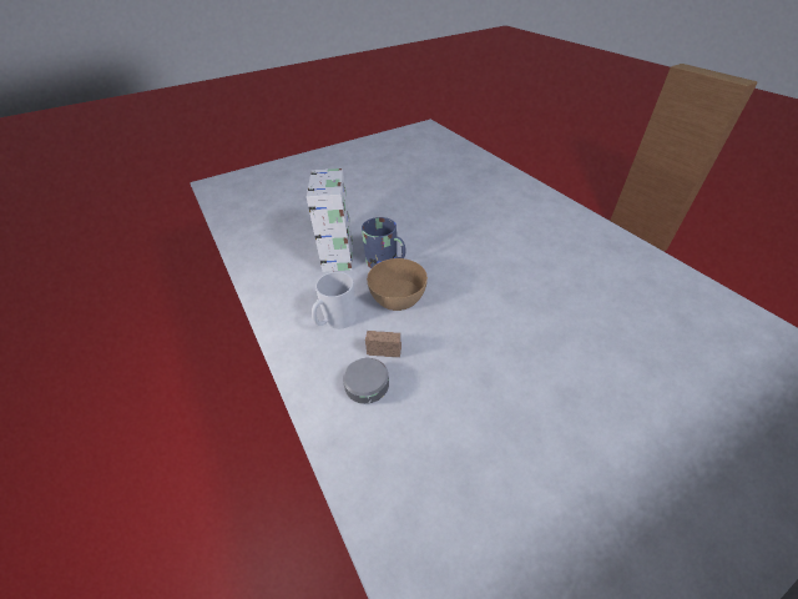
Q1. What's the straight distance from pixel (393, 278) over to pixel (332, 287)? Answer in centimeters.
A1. 16.5

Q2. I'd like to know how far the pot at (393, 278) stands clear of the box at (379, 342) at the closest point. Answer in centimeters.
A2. 8.7

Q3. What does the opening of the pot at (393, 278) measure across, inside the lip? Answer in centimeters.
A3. 13.2

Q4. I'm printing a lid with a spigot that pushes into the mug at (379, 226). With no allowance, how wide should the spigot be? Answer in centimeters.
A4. 7.7

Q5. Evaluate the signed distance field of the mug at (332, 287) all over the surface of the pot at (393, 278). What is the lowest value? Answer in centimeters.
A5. 3.8

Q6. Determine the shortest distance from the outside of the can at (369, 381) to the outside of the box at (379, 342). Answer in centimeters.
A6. 2.8

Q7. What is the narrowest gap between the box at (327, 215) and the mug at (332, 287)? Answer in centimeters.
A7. 12.3

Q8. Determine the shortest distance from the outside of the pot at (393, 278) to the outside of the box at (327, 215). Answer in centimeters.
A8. 8.2

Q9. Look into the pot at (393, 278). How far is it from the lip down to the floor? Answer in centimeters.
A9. 5.1

